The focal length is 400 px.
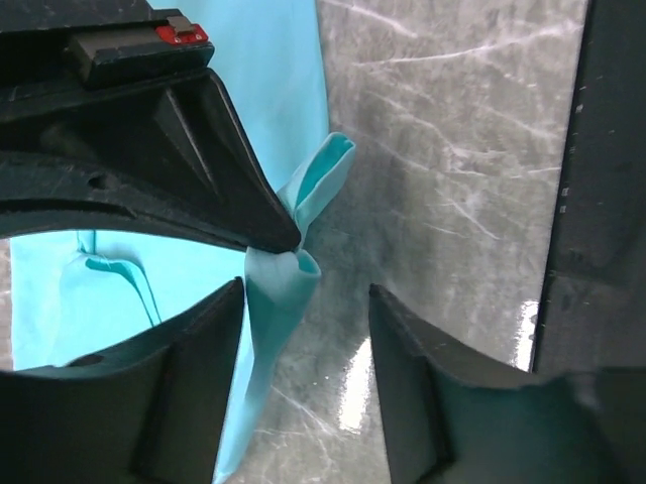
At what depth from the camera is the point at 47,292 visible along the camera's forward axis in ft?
1.252

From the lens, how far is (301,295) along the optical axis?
0.155m

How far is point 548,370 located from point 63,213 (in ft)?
0.884

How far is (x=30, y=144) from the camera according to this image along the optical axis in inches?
4.45

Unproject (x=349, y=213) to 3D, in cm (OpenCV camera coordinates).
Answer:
(2.1, -2.3, 29.2)

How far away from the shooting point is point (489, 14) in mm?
265

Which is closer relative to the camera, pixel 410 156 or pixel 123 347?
pixel 123 347

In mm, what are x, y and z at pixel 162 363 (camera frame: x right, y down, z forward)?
(-31, 23, 77)

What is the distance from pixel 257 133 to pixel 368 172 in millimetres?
98

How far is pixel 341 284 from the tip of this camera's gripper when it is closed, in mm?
144

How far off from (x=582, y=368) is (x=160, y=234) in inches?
9.80

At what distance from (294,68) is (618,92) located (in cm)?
22.0

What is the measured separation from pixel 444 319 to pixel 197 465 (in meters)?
0.204

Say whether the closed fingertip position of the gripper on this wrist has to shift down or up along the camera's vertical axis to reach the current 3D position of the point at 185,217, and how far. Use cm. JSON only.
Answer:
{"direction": "up", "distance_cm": 2.8}

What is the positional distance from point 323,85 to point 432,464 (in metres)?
0.283

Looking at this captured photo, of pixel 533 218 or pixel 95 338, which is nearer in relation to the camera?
pixel 533 218

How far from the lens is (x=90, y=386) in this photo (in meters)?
0.054

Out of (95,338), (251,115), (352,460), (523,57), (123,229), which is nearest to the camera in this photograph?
(123,229)

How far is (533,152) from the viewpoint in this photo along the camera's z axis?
0.253 meters

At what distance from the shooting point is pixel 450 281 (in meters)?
0.267

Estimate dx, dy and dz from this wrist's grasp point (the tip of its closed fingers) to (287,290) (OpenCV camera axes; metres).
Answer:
(-0.007, 0.000, 0.005)

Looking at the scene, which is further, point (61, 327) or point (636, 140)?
point (61, 327)

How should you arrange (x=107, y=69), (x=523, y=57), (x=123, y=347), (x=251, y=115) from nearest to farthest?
1. (x=123, y=347)
2. (x=107, y=69)
3. (x=523, y=57)
4. (x=251, y=115)

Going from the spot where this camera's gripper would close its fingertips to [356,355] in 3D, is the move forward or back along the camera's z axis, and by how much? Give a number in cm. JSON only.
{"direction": "forward", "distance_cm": 13.6}

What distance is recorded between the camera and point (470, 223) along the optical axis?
0.866 ft

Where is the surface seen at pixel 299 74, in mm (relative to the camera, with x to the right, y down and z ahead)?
(-17, -134, 309)

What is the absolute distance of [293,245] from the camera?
16.9 cm
